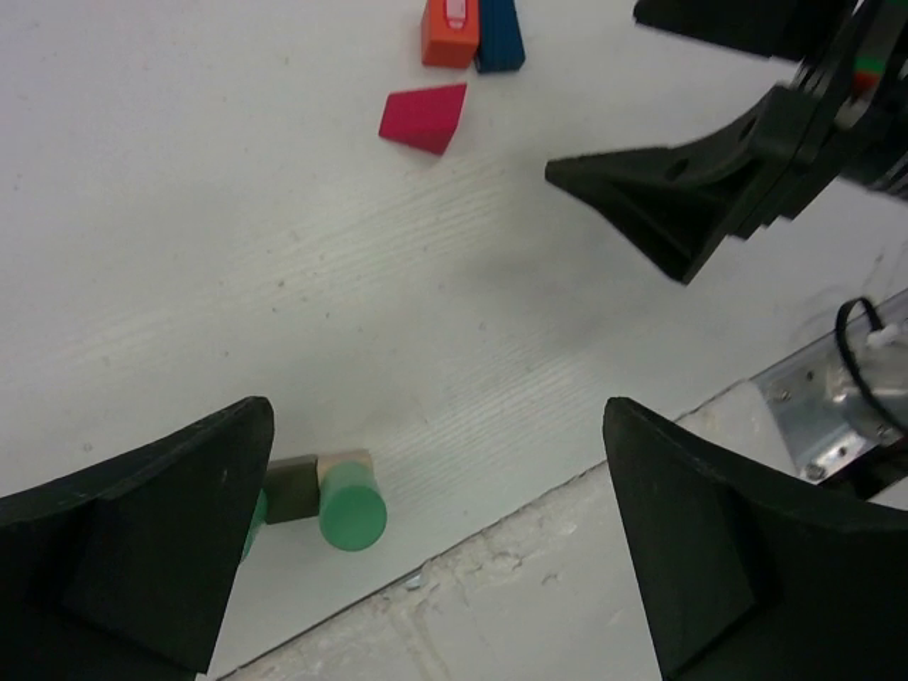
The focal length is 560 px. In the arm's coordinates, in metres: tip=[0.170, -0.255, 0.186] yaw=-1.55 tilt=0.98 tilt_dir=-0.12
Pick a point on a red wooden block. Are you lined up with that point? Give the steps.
Red wooden block: pixel (420, 119)
Spot straight below the gripper: (378, 422)
Gap right in the image ≈ 0.019 m
Gap up in the image ≈ 0.179 m
Image right, in the arm's axes = (cos(yaw), sin(yaw)) = (cos(-1.55), sin(-1.55)) = (0.021, -1.000)
Image up, in the arm's axes = (-sin(yaw), cos(yaw)) = (1.000, 0.021)
Move = gap right × image right + gap up × image up = 0.019 × (0.021, -1.000) + 0.179 × (1.000, 0.021) = (0.179, -0.015) m
Target = tip + move = (0.170, -0.255) + (0.179, -0.015) = (0.349, -0.270) m
Length of the move = √(0.179² + (-0.015)²) = 0.180 m
Lined up (within 0.02 m)? 0.180 ≥ 0.02, so no
